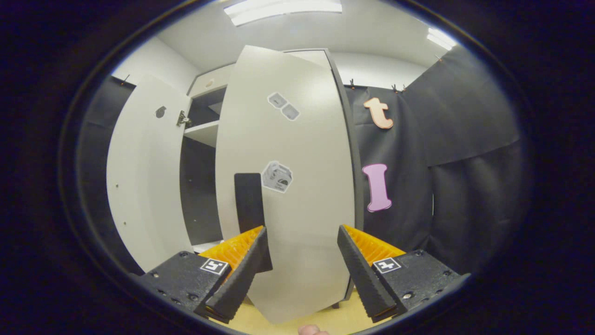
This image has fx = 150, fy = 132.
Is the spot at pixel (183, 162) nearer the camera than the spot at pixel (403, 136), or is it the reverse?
Of the spot at pixel (183, 162) and the spot at pixel (403, 136), the lower depth value goes to the spot at pixel (183, 162).

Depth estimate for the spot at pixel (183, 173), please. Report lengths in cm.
The scene depth at the spot at pixel (183, 173) is 37.4 centimetres.

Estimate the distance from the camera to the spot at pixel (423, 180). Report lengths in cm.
The camera's distance to the spot at pixel (423, 180) comes out to 74.7 centimetres.

